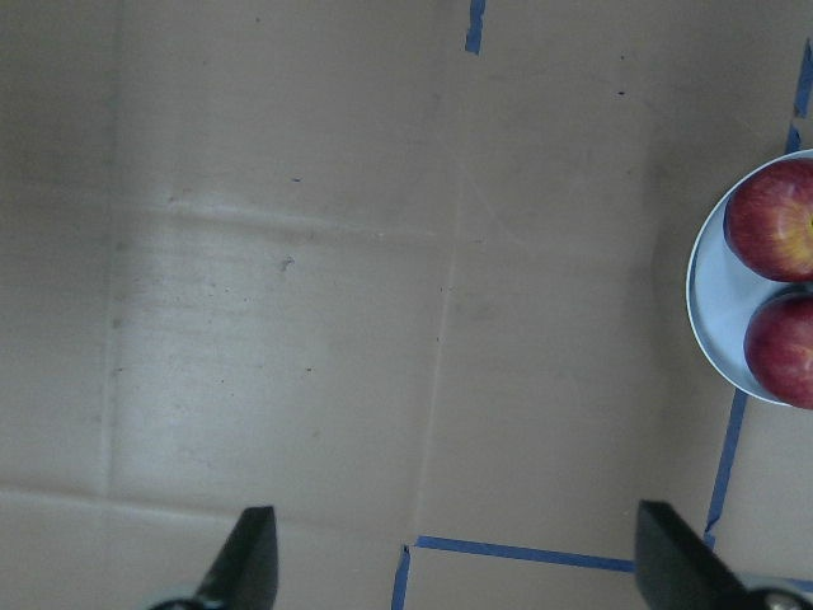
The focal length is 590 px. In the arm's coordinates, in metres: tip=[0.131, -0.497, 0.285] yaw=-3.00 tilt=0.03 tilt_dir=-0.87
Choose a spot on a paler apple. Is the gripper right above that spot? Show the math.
Paler apple: at (769, 212)
Going straight down, the gripper lands at: (432, 349)
Gap right in the picture ≈ 0.205 m
Gap up in the picture ≈ 0.092 m
Picture right, in the arm's axes = (cos(yaw), sin(yaw)) = (cos(-3.00), sin(-3.00)) = (-0.990, -0.141)
Picture up, in the arm's axes = (-sin(yaw), cos(yaw)) = (0.141, -0.990)
Move = gap right × picture right + gap up × picture up = 0.205 × (-0.990, -0.141) + 0.092 × (0.141, -0.990) = (-0.190, -0.120) m
New position = tip + move = (0.131, -0.497) + (-0.190, -0.120) = (-0.059, -0.617) m
Distance to move = √((-0.190)² + (-0.120)²) = 0.225 m
Lined up (within 0.02 m)? 0.225 ≥ 0.02, so no
